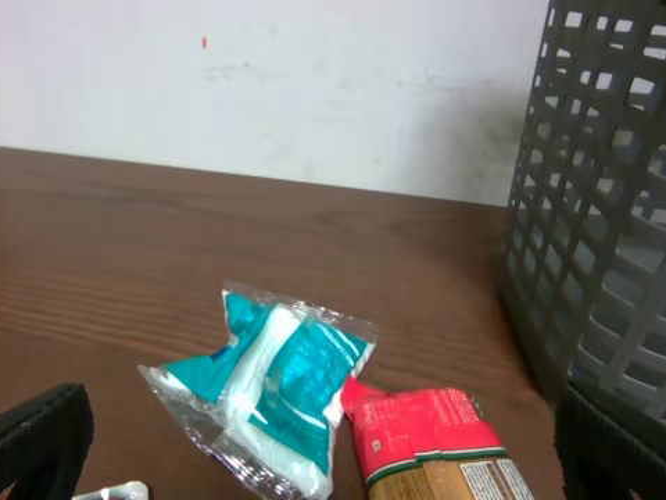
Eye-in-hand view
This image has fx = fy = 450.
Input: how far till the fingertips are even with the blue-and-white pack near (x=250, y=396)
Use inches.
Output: Approx. 4.0 inches.
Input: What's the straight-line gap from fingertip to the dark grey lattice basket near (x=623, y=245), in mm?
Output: Roughly 222 millimeters.
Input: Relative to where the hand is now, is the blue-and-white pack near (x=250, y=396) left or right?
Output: Left.
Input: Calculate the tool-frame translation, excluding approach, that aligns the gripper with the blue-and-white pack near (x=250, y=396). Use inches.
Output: Left 1.1 inches / down 3.7 inches.
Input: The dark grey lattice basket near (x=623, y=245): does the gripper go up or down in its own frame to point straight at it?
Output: Down.
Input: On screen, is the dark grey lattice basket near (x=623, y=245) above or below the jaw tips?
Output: Above.
